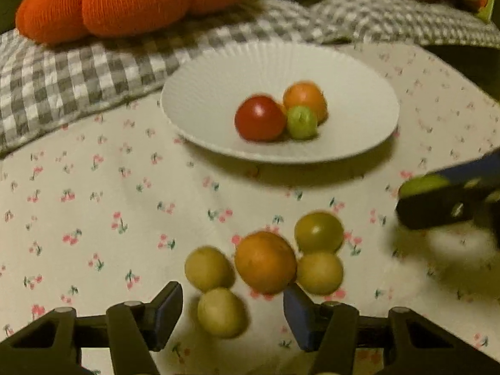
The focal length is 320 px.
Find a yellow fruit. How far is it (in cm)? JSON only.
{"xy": [221, 313], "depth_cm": 16.2}
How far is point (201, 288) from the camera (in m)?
0.18
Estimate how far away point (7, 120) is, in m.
0.28
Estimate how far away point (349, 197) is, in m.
0.23
